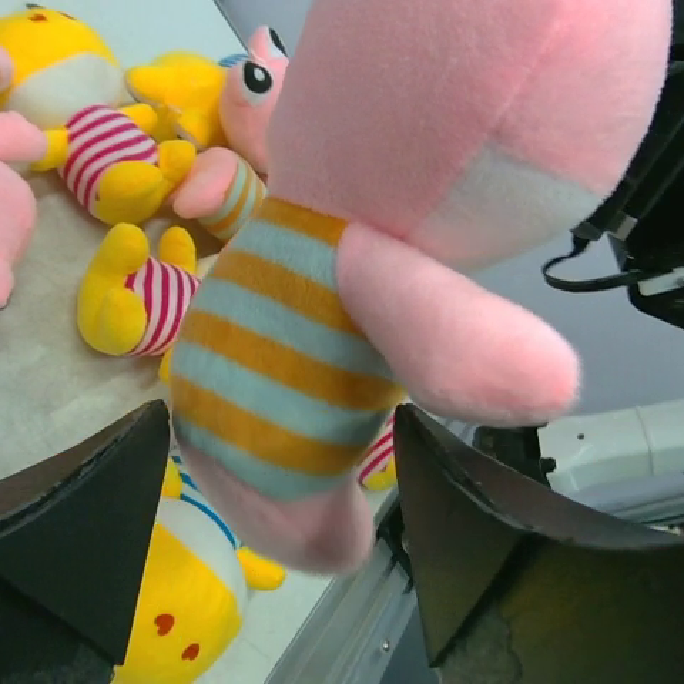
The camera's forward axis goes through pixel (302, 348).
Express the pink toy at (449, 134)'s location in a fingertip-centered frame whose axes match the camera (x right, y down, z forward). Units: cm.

(3.5, -6.0, -3.7)

